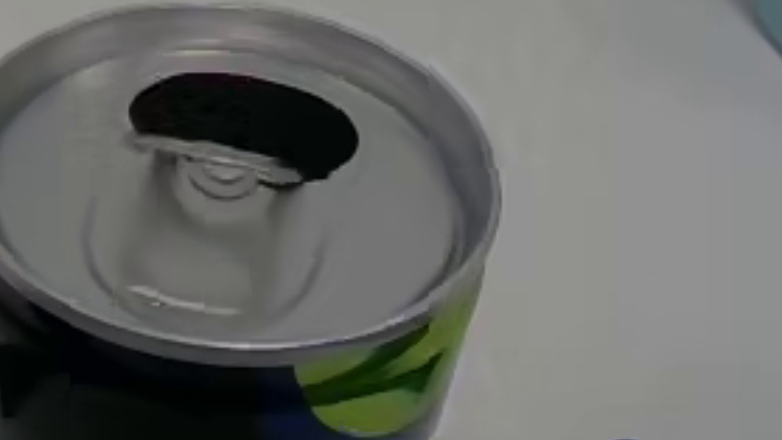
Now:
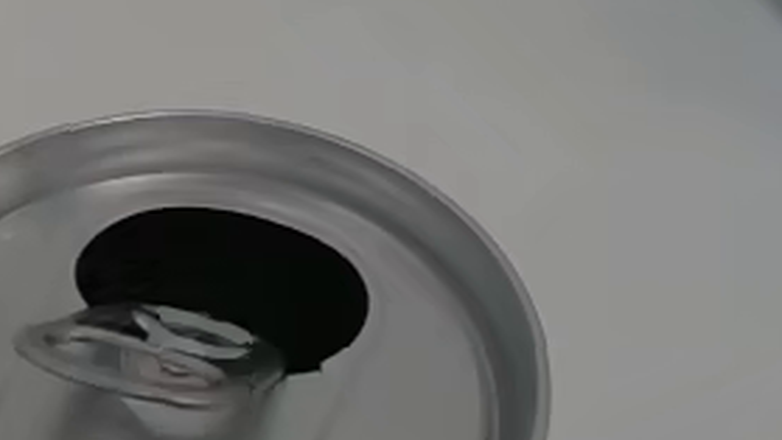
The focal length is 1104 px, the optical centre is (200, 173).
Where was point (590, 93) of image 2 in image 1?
[558, 68]
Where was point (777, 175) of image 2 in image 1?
[727, 141]
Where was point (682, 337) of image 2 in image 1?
[638, 276]
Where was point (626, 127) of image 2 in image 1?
[591, 97]
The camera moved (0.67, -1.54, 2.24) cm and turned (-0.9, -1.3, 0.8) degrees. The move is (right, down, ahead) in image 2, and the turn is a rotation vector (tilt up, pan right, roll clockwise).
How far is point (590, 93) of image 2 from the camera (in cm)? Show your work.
In image 1: (558, 68)
Lens distortion: small
With the camera's turn undone = (558, 68) rotated by (0.9, 1.3, -0.8) degrees = (585, 44)
Shift in y = 44 − 93 = -49 px
Pixels from centre = 44 − 173 = -129 px
Depth = (focal length × move down − pixels from centre × move ahead) / shift = (1104 × (-1.54) − (-129) × 2.24) / (-49) = (-1700.16 − (-288.96)) / (-49) = -1411.2 / (-49) = 28.8 cm
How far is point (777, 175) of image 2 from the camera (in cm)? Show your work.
In image 1: (727, 141)
Lens distortion: small
With the camera's turn undone = (727, 141) rotated by (0.9, 1.3, -0.8) degrees = (758, 116)
Shift in y = 116 − 175 = -59 px
Pixels from centre = 116 − 173 = -57 px
Depth = (focal length × move down − pixels from centre × move ahead) / shift = (1104 × (-1.54) − (-57) × 2.24) / (-59) = (-1700.16 − (-127.68)) / (-59) = -1572.48 / (-59) = 26.7 cm
